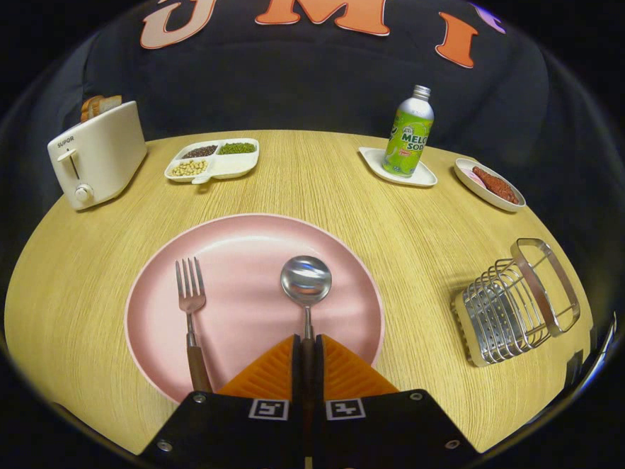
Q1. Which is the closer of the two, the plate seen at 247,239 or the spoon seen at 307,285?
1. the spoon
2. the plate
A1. 1

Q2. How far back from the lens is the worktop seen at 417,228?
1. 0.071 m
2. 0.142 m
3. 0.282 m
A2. 3

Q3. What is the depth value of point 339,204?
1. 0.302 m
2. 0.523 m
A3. 1

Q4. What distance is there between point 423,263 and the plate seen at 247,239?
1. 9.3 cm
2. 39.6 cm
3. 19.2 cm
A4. 3

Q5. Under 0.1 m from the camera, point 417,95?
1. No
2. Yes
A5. 1

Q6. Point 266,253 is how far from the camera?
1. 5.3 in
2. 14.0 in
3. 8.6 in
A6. 3

